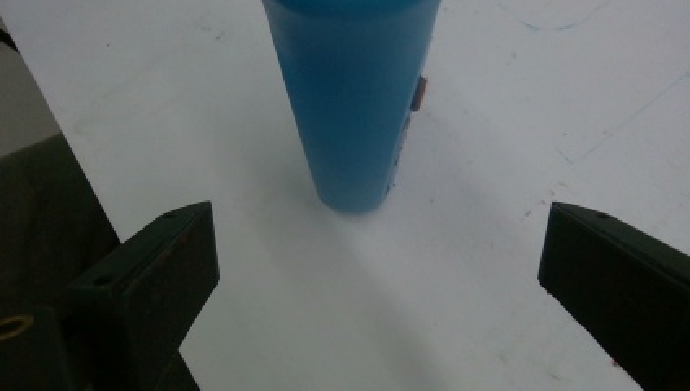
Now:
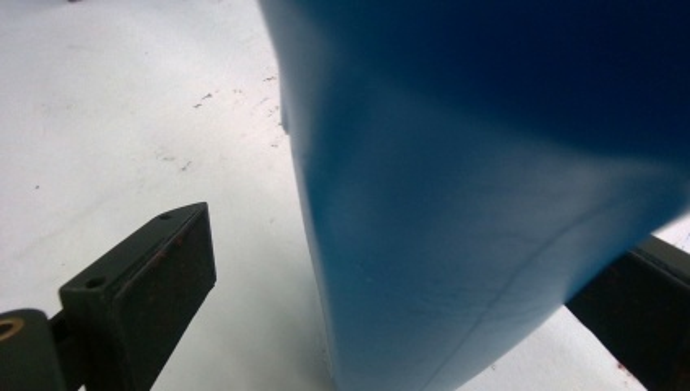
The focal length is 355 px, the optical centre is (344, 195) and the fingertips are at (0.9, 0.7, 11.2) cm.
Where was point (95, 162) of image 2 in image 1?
[148, 27]
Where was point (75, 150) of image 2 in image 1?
[132, 16]
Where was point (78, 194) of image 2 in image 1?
[139, 53]
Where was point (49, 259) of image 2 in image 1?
[123, 101]
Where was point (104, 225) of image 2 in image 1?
[161, 80]
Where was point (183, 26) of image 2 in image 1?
out of view
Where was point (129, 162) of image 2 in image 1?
[175, 29]
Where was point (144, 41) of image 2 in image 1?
out of view
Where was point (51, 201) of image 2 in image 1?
[120, 55]
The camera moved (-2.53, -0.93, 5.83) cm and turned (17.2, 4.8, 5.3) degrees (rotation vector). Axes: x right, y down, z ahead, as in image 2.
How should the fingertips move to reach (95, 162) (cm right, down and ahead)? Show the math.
Same point in image 1: (148, 27)
Lens distortion: small
Without the rotation = (148, 27) rotated by (-17.2, -4.8, -5.3) degrees = (116, 158)
Shift in x = 116 − 95 = 21 px
Pixels from centre = 116 − 344 = -228 px
Depth = (focal length × move right − pixels from centre × move ahead) / shift = (355 × (-2.53) − (-228) × 5.83) / 21 = (-898.15 − (-1329.24)) / 21 = 431.09 / 21 = 20.5 cm
Right of the camera ≈ -14.5 cm
Down from the camera ≈ -1.9 cm
From the fingertips = (right, down, depth) − fingertips = (-14.5, -1.9, 20.5) − (0.9, 0.7, 11.2) = (-15.4, -2.6, 9.3) cm
Between the fingers? no
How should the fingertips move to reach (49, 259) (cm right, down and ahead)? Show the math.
Same point in image 1: (123, 101)
Lens distortion: small
Without the rotation = (123, 101) rotated by (-17.2, -4.8, -5.3) degrees = (83, 230)
Shift in x = 83 − 49 = 34 px
Pixels from centre = 83 − 344 = -261 px
Depth = (focal length × move right − pixels from centre × move ahead) / shift = (355 × (-2.53) − (-261) × 5.83) / 34 = (-898.15 − (-1521.63)) / 34 = 623.48 / 34 = 18.3 cm
Right of the camera ≈ -15.4 cm
Down from the camera ≈ 3.4 cm
From the fingertips = (right, down, depth) − fingertips = (-15.4, 3.4, 18.3) − (0.9, 0.7, 11.2) = (-16.3, 2.7, 7.1) cm
Between the fingers? no
